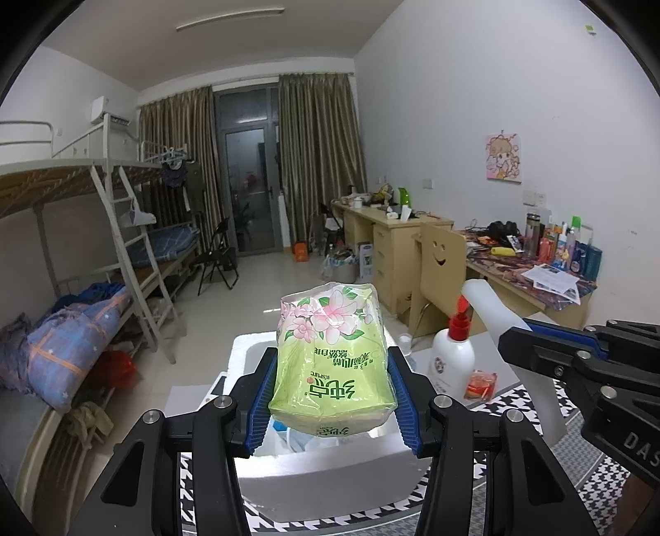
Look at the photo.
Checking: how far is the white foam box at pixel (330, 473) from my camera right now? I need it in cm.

About 14.0 cm

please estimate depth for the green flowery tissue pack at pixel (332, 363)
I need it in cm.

About 10.9 cm

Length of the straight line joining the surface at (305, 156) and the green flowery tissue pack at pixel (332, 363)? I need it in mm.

About 3696 mm

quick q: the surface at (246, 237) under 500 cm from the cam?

Yes

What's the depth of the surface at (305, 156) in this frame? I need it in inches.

About 128.6 in

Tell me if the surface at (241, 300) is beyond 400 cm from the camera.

No

